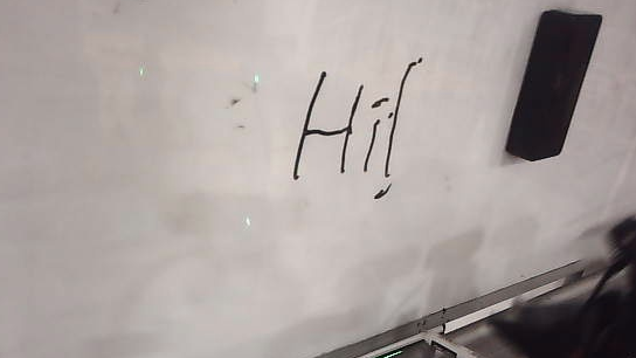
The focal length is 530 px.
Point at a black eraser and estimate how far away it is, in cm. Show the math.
Position in the image: (552, 84)
Edge pixels: (529, 160), (572, 13)
Apparent size = sqrt((572 - 529)^2 + (160 - 13)^2) = 153 px
Physical size ≈ 12.7 cm
Depth = focal length * physical size / apparent size = 530 * 12.7 / 153 = 44.0 cm
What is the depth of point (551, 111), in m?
0.469
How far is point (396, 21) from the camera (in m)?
0.354
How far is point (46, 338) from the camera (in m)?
0.306
